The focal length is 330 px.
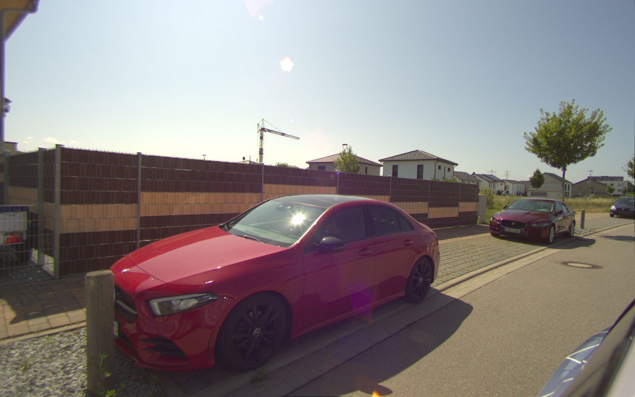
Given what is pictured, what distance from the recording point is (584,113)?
1471 cm

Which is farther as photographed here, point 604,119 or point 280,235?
point 604,119

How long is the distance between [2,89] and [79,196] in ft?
18.2

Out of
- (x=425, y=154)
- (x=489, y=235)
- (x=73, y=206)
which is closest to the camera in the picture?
(x=73, y=206)

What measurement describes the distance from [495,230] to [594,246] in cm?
268

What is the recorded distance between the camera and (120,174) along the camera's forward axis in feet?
17.2

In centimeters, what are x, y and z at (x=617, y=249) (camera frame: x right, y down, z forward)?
(894, 154, 963)

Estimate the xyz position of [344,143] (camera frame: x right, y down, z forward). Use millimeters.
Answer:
(2987, -4660, 31200)

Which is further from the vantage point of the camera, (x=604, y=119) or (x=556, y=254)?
(x=604, y=119)

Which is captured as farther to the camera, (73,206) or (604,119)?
(604,119)

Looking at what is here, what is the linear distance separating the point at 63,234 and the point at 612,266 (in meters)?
10.5

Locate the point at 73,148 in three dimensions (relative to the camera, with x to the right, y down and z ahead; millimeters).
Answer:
(-3519, -656, 4828)

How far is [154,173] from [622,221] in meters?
25.2

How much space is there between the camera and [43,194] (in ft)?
17.3

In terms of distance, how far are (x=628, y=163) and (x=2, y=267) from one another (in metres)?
37.8

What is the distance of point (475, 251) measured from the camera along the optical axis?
8.32 meters

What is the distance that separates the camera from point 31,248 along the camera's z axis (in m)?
5.20

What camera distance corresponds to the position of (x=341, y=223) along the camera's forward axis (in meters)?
4.09

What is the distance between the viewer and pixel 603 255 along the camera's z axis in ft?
27.8

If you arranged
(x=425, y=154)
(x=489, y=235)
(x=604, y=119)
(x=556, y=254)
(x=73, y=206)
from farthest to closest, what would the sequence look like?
(x=425, y=154) → (x=604, y=119) → (x=489, y=235) → (x=556, y=254) → (x=73, y=206)

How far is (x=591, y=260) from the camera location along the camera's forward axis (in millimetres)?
7870

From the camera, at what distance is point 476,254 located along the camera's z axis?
26.3 ft

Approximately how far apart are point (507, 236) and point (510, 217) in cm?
70
